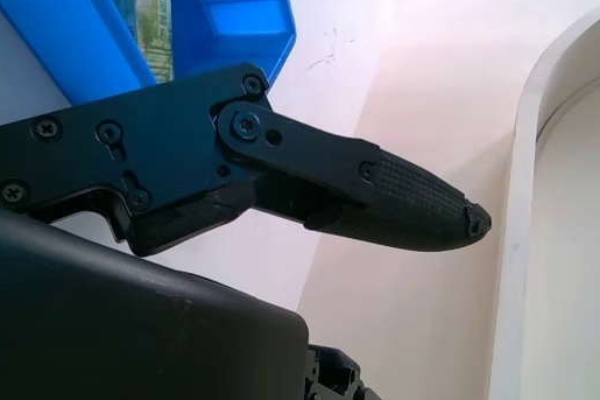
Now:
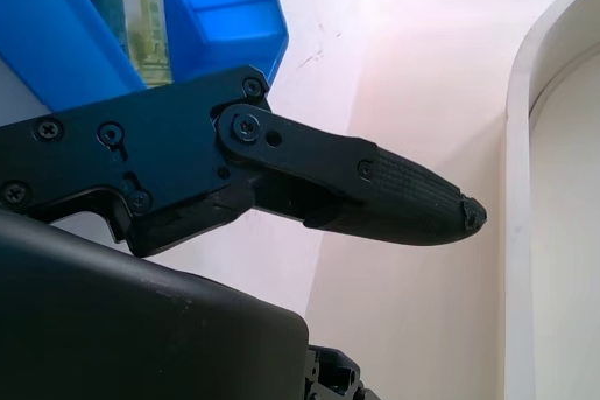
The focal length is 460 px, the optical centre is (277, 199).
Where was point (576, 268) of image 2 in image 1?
[572, 291]
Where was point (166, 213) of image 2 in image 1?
on the gripper
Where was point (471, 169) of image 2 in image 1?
[477, 183]
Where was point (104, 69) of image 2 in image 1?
[108, 48]
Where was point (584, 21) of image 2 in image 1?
out of view
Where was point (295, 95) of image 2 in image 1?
[302, 96]
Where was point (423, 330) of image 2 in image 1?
[415, 340]
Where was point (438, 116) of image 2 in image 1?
[447, 129]
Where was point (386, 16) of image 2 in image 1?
[403, 27]
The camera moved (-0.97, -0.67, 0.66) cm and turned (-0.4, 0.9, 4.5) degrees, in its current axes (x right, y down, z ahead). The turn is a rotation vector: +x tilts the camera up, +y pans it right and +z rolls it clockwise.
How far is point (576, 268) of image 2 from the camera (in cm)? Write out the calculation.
In image 1: (572, 291)
Lens distortion: small
Corrected for the turn = (572, 291) rotated by (0.4, -0.9, -4.5) degrees = (568, 264)
Shift in x = 568 - 576 = -8 px, too small to triangulate
Depth ~ 83.0 cm
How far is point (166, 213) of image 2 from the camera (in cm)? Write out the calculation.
In image 1: it moves with the camera, so can't triangulate
Depth ~ 9.0 cm
